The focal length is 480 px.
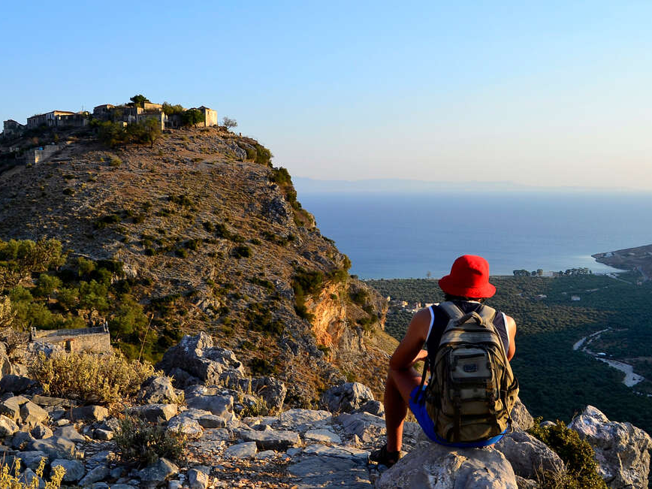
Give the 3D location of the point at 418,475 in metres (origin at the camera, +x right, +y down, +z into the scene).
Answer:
(0.59, 1.51, 3.20)

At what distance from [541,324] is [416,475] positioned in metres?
60.6

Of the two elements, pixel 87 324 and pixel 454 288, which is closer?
pixel 454 288

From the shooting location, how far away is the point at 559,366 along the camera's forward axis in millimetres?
41961

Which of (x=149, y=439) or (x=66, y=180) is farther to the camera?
(x=66, y=180)

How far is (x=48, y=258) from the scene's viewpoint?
25.4 meters

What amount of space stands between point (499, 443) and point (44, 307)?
812 inches

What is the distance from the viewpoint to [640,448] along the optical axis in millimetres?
5554

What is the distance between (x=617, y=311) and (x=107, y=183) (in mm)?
65793

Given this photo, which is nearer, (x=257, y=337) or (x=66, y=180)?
(x=257, y=337)

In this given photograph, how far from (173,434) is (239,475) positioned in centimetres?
73

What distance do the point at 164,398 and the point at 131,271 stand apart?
23607 millimetres

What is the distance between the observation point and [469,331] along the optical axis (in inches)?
116

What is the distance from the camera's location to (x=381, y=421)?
18.7 ft

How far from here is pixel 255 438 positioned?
4.72 metres

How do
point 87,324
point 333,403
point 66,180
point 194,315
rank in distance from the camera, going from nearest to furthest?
point 333,403 < point 87,324 < point 194,315 < point 66,180

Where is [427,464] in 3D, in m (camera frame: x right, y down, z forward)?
(0.65, 1.44, 3.21)

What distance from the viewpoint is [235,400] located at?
6311 mm

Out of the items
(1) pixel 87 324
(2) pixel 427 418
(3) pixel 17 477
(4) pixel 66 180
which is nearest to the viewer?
(3) pixel 17 477

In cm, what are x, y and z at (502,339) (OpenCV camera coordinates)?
(115, 62, 328)

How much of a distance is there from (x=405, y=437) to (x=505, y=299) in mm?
73006

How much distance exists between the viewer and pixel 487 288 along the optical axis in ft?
11.1

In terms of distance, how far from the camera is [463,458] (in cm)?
317
